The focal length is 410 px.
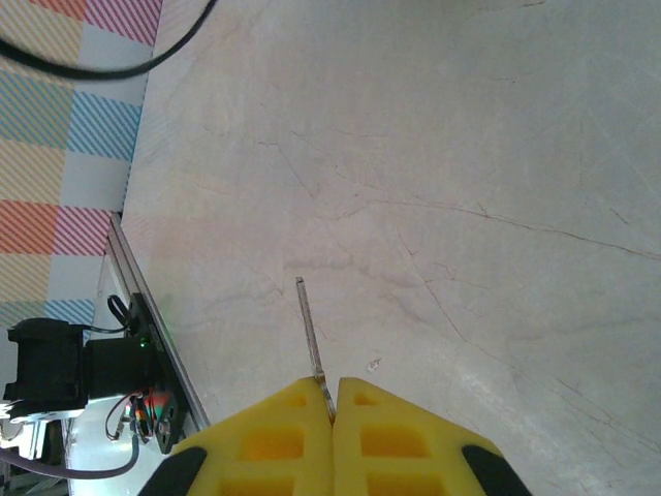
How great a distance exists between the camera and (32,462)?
35.5cm

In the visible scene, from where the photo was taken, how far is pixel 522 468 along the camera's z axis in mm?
144

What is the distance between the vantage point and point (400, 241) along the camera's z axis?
19.4cm

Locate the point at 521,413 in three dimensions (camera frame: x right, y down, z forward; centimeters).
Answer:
(7.1, 6.0, 14.6)

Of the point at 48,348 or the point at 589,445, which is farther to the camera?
the point at 48,348

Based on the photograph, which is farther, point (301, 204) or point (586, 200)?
point (301, 204)

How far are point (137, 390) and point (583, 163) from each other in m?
0.438

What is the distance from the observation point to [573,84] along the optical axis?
0.138 m

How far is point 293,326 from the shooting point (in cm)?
25.6

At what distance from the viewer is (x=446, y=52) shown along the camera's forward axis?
0.587 ft

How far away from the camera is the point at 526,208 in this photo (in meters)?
0.149

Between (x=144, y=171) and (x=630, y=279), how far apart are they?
0.543m

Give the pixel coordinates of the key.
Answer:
(308, 326)

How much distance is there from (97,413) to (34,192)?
14.47 inches

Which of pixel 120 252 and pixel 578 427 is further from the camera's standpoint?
pixel 120 252

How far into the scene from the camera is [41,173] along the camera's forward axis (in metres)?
0.580

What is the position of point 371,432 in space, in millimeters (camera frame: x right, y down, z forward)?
(8, 32, 70)

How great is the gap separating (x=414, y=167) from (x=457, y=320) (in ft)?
0.237
